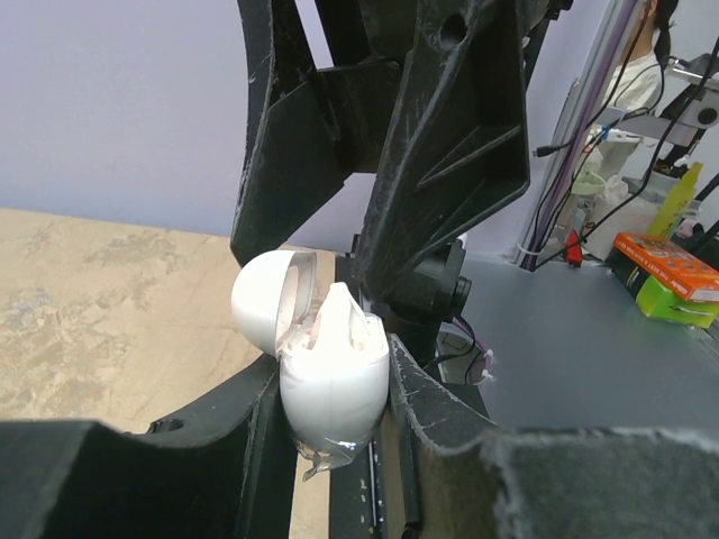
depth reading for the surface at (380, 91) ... 176 millimetres
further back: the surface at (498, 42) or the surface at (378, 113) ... the surface at (378, 113)
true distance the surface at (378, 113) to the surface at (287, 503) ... 147 millimetres
